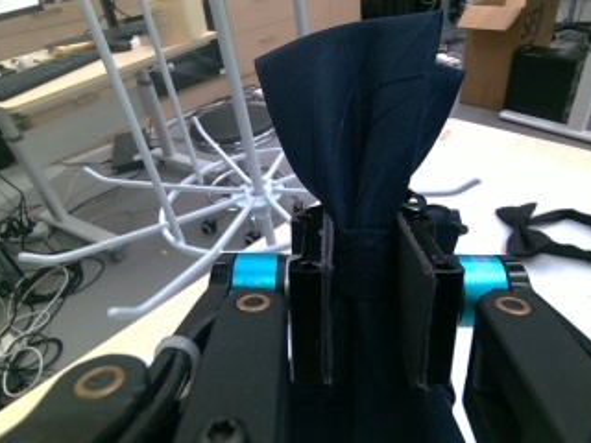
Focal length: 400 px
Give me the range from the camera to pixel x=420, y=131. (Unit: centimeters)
It's about 7.8 cm away.
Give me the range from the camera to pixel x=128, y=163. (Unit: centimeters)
It's about 212.7 cm away.
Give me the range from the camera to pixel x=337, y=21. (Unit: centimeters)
It's about 319.3 cm away.
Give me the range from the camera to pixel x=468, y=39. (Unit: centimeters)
It's about 205.0 cm away.
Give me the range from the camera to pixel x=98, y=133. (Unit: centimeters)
It's about 176.1 cm away.
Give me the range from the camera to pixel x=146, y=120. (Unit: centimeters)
It's about 243.9 cm away.
